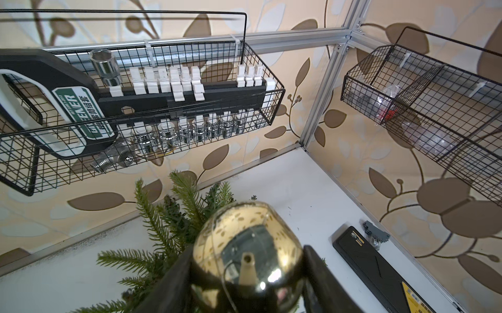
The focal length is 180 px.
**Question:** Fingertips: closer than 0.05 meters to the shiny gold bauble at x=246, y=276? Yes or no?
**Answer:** yes

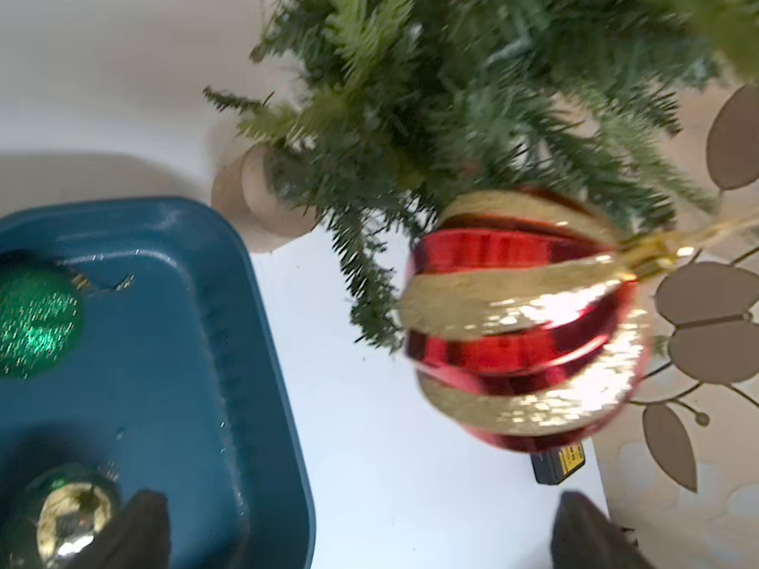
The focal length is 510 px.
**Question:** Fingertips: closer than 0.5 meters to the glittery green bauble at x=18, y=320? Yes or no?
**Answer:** yes

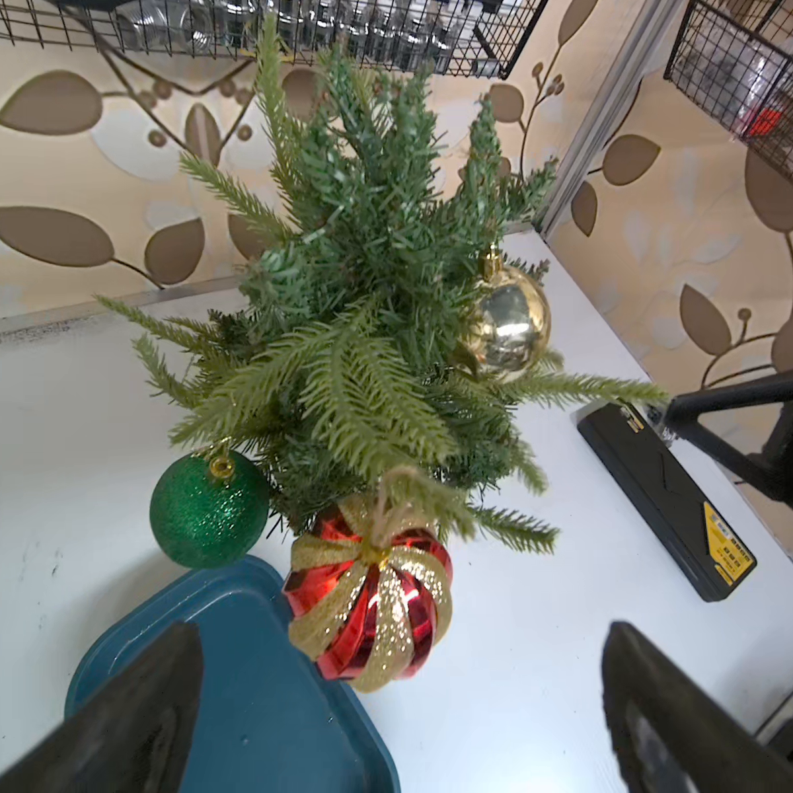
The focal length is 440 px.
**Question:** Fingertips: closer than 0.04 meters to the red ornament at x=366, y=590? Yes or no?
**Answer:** no

